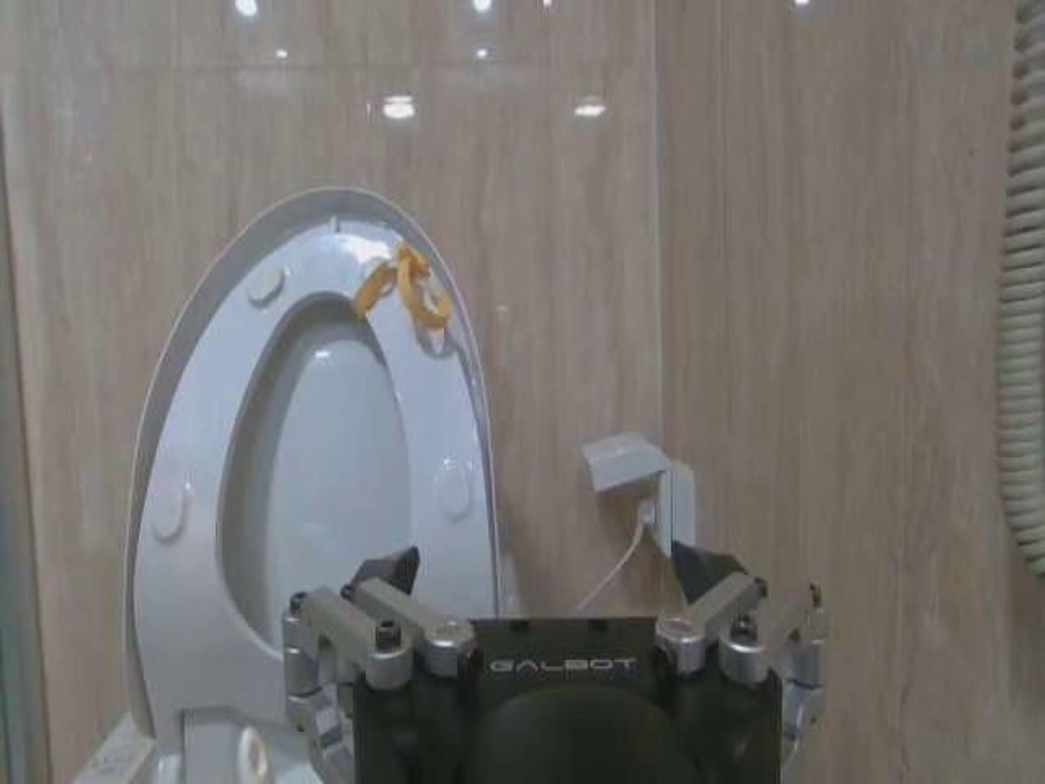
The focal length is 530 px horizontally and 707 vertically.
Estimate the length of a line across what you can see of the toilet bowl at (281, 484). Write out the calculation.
Actual size ≈ 37.7 cm
Edge pixels: (133, 487), (492, 482)
Apparent size = sqrt((492 - 133)^2 + (487 - 482)^2) = 359 px
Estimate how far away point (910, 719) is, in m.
0.376
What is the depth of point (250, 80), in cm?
84.0
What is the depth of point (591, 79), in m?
0.889
